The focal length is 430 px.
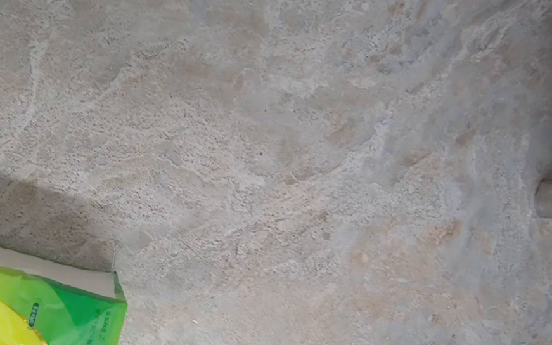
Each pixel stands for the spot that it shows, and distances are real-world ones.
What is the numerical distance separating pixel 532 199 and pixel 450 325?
0.11m

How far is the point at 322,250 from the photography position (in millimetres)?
313

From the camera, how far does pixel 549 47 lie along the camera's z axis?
394 millimetres

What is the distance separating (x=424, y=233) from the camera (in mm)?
351

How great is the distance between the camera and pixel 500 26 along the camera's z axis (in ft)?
1.23

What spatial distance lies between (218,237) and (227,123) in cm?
6.8

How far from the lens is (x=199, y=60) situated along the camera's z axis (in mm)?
272

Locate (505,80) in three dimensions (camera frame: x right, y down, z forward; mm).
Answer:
(147, -55, 378)

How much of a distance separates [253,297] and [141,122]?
13.1 centimetres

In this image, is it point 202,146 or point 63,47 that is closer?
point 63,47

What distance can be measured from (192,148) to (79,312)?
0.412 feet

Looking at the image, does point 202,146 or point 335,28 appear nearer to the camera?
point 202,146

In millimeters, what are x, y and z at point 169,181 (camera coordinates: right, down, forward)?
(-66, 5, 262)

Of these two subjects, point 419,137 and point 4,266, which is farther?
point 419,137

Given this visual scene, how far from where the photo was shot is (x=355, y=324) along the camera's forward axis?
325mm

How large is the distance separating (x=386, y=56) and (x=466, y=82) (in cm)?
6.4

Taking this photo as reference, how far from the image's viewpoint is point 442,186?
0.36 metres

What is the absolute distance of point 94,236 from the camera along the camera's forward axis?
0.24 meters

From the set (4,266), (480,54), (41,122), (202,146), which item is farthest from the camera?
(480,54)

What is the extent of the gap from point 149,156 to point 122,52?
60 mm

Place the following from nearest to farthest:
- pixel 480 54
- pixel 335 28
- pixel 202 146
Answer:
1. pixel 202 146
2. pixel 335 28
3. pixel 480 54

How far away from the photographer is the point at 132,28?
0.25m

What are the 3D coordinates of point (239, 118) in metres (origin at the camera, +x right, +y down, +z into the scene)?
(-0.025, -0.031, 0.285)
